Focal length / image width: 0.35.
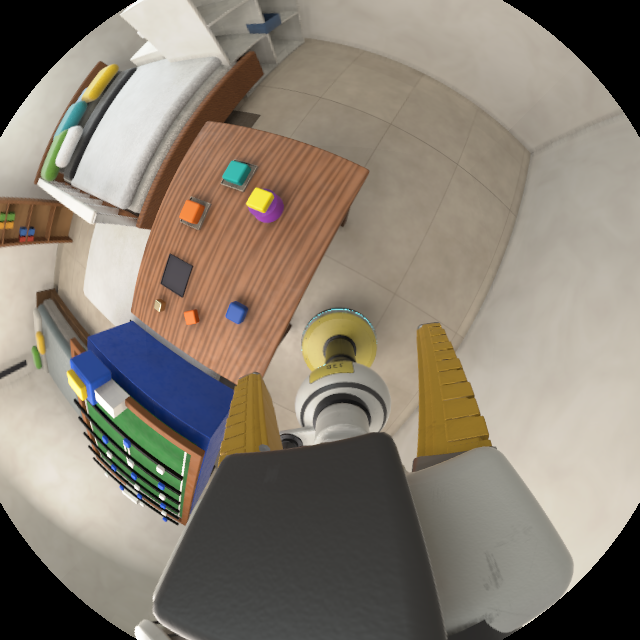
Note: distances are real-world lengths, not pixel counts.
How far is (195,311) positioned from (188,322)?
0.050m

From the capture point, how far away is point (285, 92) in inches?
43.91

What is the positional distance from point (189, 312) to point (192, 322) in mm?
38

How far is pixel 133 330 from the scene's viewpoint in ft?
4.299

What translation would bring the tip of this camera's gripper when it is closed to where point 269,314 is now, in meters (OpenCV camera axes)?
(-0.181, -0.053, 0.550)

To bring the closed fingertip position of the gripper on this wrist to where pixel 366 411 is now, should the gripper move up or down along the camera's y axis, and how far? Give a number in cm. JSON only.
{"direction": "down", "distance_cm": 23.1}

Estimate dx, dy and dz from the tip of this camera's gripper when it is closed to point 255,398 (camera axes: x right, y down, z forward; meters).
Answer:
(-0.054, 0.012, -0.042)

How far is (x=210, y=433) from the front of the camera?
100.9 cm

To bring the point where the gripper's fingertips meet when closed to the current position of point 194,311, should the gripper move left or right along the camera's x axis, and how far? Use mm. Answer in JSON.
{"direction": "left", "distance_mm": 463}

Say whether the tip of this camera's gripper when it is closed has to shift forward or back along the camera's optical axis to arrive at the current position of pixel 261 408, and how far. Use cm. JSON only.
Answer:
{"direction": "back", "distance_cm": 5.2}

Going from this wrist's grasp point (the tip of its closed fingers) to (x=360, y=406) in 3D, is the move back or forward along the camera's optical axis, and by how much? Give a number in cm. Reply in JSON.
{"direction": "forward", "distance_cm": 43.1}

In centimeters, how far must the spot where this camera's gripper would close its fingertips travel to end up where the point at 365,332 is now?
111.8

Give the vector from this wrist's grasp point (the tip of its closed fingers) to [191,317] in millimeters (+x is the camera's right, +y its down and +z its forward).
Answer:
(-476, -44, 539)

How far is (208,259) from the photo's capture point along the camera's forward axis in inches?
26.91

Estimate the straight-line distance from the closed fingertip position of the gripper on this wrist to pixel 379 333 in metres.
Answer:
1.423

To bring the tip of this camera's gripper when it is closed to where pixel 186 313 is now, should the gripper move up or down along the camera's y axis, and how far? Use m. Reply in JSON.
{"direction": "up", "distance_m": 0.059}

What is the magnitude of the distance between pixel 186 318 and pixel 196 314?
4.3 cm

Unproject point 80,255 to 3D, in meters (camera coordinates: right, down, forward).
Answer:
(-3.025, -0.815, 1.526)

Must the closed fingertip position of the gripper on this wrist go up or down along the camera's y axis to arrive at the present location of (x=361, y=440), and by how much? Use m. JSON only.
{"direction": "up", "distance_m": 0.017}

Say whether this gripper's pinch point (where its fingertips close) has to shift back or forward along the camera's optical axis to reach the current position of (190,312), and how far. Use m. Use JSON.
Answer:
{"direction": "forward", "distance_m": 0.535}
